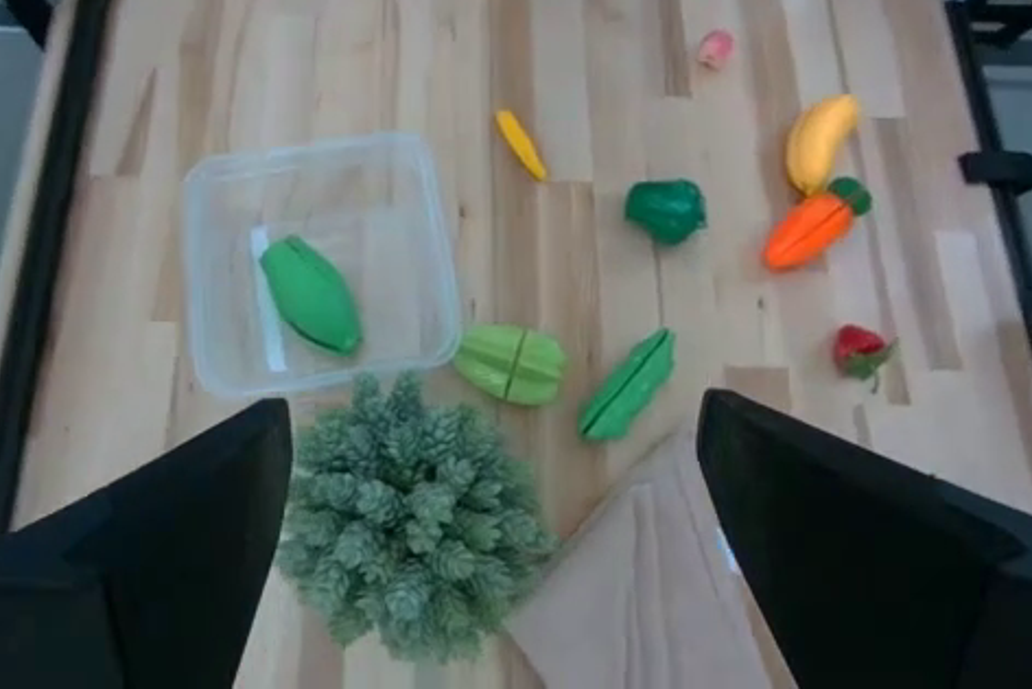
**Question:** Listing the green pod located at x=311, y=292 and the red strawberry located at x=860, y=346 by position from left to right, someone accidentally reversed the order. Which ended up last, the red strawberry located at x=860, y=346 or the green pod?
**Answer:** The green pod.

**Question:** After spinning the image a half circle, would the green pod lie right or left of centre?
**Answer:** Right.

